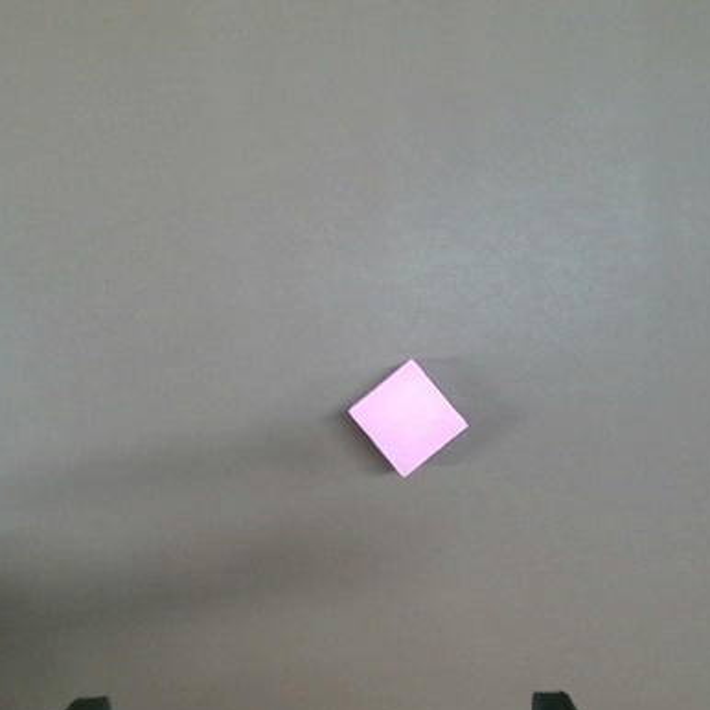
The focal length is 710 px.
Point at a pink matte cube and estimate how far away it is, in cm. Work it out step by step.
Location: (407, 414)
Edges: (380, 385), (435, 452)
Apparent size = √((435 - 380)² + (452 - 385)²) = 87 px
Actual size ≈ 6.1 cm
Depth = focal length · actual size / apparent size = 710 · 6.1 / 87 = 49.8 cm
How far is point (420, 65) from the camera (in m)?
0.529
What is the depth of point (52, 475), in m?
0.573
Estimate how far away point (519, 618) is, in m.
0.585
